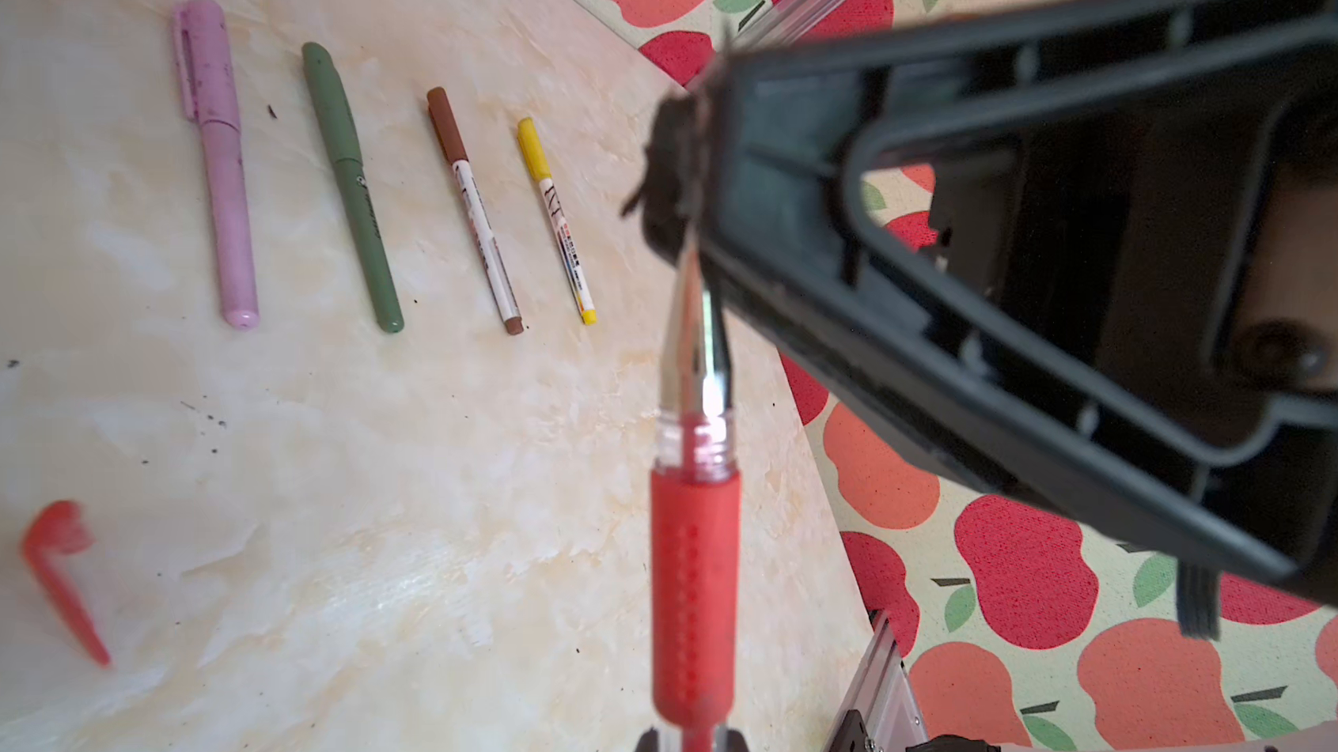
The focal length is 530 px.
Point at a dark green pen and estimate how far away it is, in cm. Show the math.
Location: (339, 130)
Edge pixels: (313, 42), (396, 331)
Apparent span = sqrt((396 - 313)**2 + (331 - 42)**2) = 301 px
True span ~ 14.0 cm
Distance from the camera = focal length * true span / apparent span = 530 * 14.0 / 301 = 24.7 cm
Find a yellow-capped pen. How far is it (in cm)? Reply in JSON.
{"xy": [534, 153], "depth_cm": 38.0}
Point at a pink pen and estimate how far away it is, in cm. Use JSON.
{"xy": [202, 44], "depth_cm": 22.0}
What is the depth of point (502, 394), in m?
0.307
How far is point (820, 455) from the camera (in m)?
0.753
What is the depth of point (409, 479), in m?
0.249
